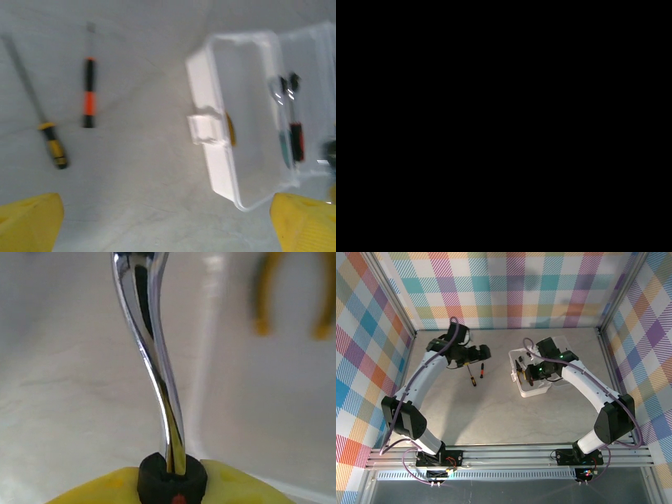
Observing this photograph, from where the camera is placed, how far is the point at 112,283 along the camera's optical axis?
11.15 inches

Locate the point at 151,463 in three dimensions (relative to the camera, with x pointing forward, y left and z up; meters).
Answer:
(0.090, 0.005, -0.023)

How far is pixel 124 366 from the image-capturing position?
28.4 centimetres

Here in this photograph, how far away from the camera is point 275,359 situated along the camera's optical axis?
233mm

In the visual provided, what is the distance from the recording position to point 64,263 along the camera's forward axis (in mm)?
301

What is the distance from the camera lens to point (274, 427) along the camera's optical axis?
23.8 centimetres

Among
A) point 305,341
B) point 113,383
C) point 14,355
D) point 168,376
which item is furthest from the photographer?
point 14,355

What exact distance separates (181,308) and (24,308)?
168 millimetres

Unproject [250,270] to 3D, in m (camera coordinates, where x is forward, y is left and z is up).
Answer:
(0.234, -0.060, 0.078)

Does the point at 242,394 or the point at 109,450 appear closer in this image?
the point at 242,394

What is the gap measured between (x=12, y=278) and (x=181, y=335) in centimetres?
19.5

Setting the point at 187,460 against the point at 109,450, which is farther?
the point at 109,450

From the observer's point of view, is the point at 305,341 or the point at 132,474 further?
the point at 305,341

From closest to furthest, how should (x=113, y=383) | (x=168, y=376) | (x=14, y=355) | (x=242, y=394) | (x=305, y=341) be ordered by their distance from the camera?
(x=168, y=376), (x=305, y=341), (x=242, y=394), (x=113, y=383), (x=14, y=355)

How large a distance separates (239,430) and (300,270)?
12.3 centimetres

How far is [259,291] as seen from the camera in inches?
9.07

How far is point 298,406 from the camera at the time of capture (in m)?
0.231

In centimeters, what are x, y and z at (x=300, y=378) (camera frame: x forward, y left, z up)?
(22.8, -9.2, 0.0)

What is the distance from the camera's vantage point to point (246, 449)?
24.8 cm

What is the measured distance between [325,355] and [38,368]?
0.255m

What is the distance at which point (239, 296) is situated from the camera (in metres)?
0.241

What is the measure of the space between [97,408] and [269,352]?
15.7 cm

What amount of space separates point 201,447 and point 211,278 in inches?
5.27
